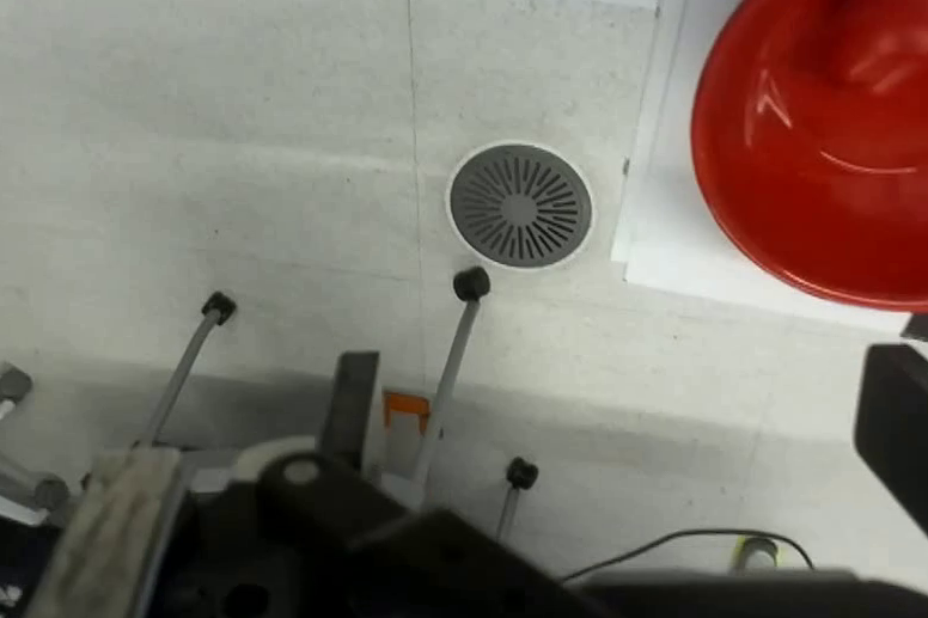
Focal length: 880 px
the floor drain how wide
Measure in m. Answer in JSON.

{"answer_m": 0.24}

